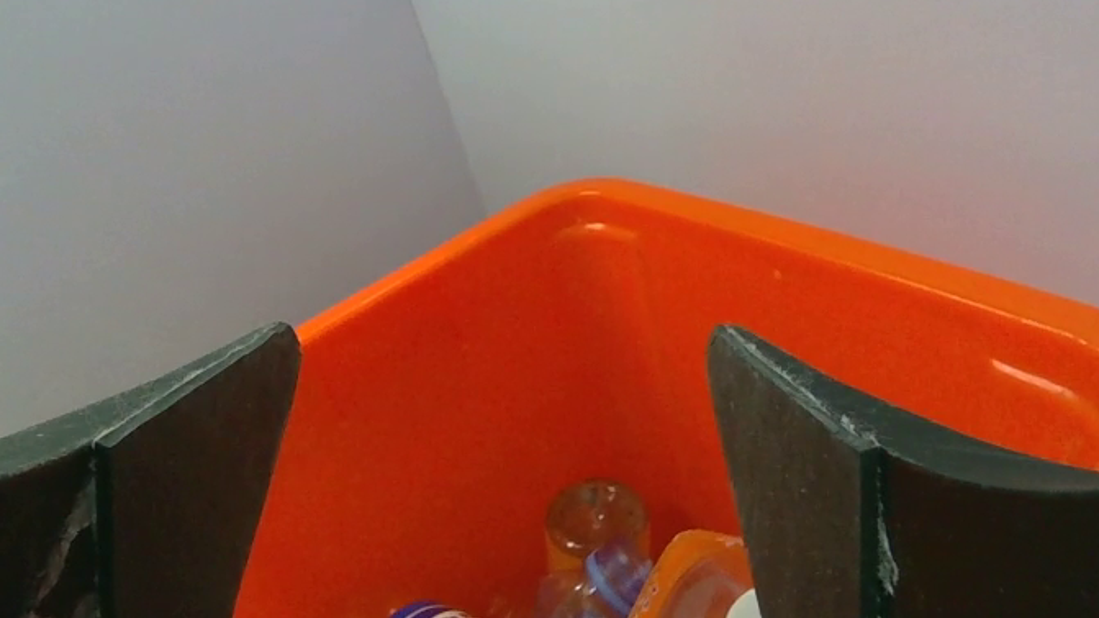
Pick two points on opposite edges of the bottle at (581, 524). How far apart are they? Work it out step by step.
True span ≈ 6.1 cm
Edge pixels: (545, 526), (647, 522)
Apparent span = sqrt((647 - 545)^2 + (526 - 522)^2) = 102 px
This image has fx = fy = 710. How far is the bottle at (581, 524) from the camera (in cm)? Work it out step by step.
Distance from the camera = focal length * true span / apparent span = 710 * 6.1 / 102 = 42.5 cm
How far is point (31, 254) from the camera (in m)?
0.501
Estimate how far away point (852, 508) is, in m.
0.083
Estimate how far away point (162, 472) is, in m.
0.095
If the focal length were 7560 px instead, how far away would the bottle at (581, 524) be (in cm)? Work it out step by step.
Distance from the camera = focal length * true span / apparent span = 7560 * 6.1 / 102 = 452.1 cm
